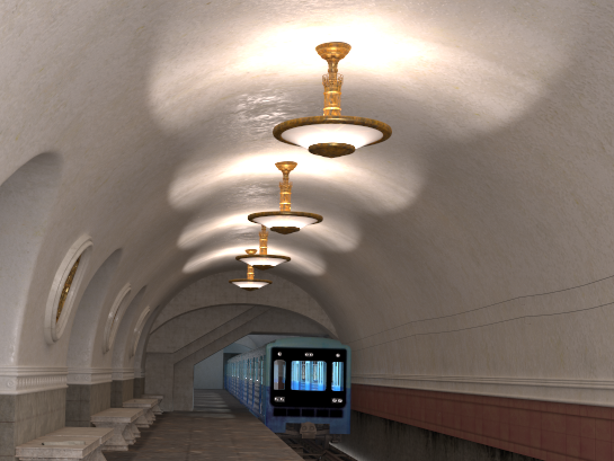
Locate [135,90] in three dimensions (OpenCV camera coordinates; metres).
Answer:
(-1.36, -1.11, 7.92)

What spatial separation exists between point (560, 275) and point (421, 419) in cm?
781

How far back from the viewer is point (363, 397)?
24298mm

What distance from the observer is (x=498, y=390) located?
13335mm

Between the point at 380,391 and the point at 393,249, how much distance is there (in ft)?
21.5

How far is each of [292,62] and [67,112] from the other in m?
2.65

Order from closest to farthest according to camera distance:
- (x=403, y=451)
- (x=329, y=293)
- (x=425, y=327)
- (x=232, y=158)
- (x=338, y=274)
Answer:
(x=232, y=158), (x=425, y=327), (x=403, y=451), (x=338, y=274), (x=329, y=293)

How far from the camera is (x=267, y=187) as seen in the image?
15.2m

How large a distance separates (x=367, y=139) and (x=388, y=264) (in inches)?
358

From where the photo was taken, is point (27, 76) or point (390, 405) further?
point (390, 405)

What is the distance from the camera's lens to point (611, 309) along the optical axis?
9647 millimetres

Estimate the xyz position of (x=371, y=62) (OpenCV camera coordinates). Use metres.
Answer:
(0.56, -1.49, 9.09)

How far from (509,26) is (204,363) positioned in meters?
58.5

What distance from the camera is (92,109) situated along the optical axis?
295 inches

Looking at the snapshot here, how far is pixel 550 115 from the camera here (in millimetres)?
8607

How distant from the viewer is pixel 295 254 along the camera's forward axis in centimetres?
2246

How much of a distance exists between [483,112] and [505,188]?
1504 millimetres

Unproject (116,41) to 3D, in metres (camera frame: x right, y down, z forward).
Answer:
(-1.27, -1.26, 6.64)

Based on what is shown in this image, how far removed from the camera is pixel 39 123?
6.63 m

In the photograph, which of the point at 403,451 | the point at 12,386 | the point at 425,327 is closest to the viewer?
the point at 12,386

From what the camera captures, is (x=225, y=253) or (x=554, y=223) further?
(x=225, y=253)

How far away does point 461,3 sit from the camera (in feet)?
24.6

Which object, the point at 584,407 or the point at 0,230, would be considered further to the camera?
the point at 584,407
